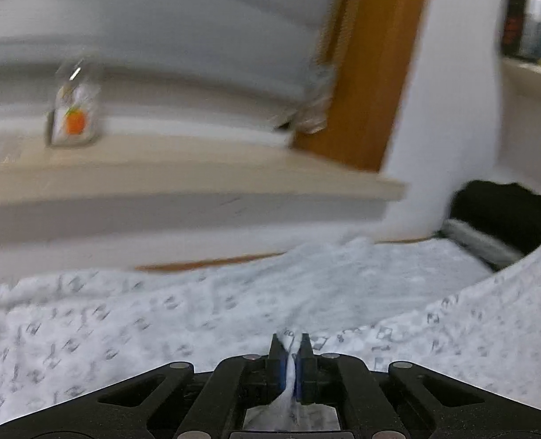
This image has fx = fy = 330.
For this photo, is pixel [257, 188] or pixel [418, 54] closer to the camera?
a) pixel [418, 54]
b) pixel [257, 188]
b
Looking from the camera, how much further away is pixel [275, 263] than pixel [170, 326]?
a) 11.1 inches
b) 2.5 inches
c) 5.2 inches
c
Checking: how far is pixel [141, 49] from my camera right now?
a) 6.5 inches
b) 11.1 inches
b
Given pixel [528, 141] and pixel [401, 374], return the one closer to the camera.
a) pixel [401, 374]
b) pixel [528, 141]
a
Give the 3D distance separating pixel [401, 374] and pixel [170, 326].
a) 6.8 inches
b) 11.2 inches
a
